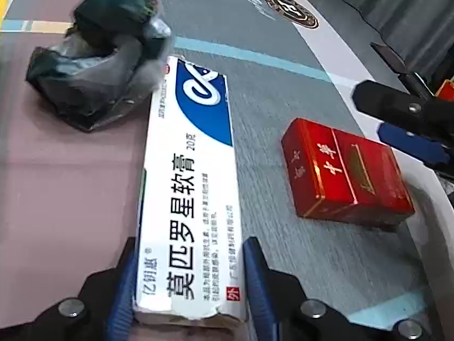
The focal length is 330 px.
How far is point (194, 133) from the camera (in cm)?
14.8
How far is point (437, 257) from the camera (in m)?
0.197
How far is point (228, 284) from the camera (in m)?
0.109
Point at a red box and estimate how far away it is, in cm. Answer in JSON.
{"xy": [342, 176], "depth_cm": 17.1}
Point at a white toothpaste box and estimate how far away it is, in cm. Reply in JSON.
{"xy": [190, 234], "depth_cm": 11.7}
